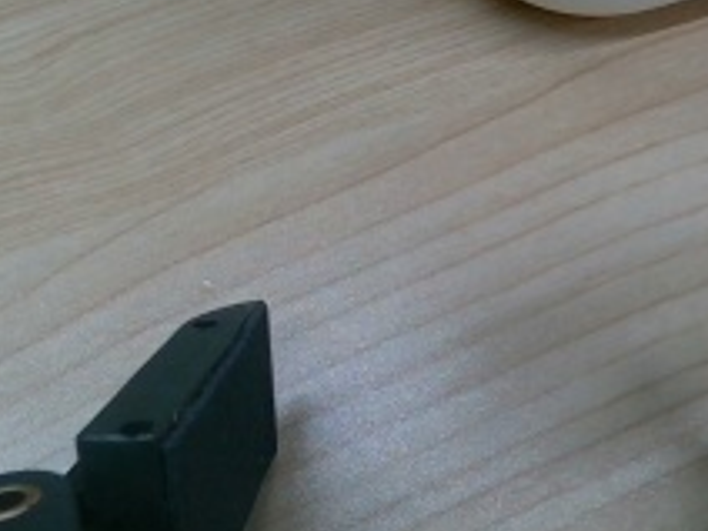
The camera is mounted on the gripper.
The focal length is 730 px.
Prompt: For point [489, 479] and point [619, 108], which is farther from the camera?
Response: Point [619, 108]

Prompt: please estimate depth for point [479, 185]
(Unit: inches)
Response: 5.1 inches

Prompt: What's the depth of point [469, 91] in this frame, in inches?
Response: 5.6 inches

Prompt: What's the distance from my viewpoint to point [288, 515], in inches?
Response: 4.0 inches

Prompt: Need depth of point [569, 145] from the camera. (Unit: inches)
Response: 5.2 inches

